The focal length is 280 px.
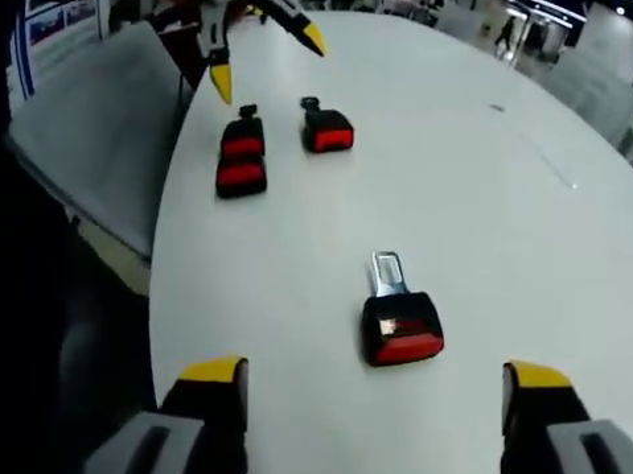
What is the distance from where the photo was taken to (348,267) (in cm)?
22.5

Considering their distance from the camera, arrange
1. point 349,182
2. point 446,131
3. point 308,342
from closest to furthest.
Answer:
point 308,342
point 349,182
point 446,131

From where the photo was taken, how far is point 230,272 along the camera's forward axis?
222 mm

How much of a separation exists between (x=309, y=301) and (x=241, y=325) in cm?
5.5

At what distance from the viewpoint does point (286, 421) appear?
15.2 cm

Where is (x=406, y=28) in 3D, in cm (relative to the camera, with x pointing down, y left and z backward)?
(-111.6, -41.9, -111.7)

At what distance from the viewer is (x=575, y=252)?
0.754ft

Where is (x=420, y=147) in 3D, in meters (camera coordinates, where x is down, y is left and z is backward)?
(-0.120, -0.135, -0.337)

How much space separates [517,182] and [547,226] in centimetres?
7.9

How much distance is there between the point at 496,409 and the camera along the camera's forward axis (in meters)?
0.145

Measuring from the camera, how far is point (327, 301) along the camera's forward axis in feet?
0.677

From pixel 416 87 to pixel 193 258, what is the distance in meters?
0.510

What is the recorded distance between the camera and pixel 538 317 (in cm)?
18.7

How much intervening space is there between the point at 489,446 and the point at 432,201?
0.240 m

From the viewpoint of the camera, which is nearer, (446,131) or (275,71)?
(446,131)

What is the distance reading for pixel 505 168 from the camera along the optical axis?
32.2cm

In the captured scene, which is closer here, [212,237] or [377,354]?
[377,354]

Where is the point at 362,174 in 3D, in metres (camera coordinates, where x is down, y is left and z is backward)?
(-0.068, -0.049, -0.296)

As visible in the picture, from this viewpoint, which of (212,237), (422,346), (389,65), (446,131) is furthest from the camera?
(389,65)

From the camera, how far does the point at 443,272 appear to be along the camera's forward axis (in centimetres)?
22.0

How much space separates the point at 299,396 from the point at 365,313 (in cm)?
7.3

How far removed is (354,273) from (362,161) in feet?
0.489
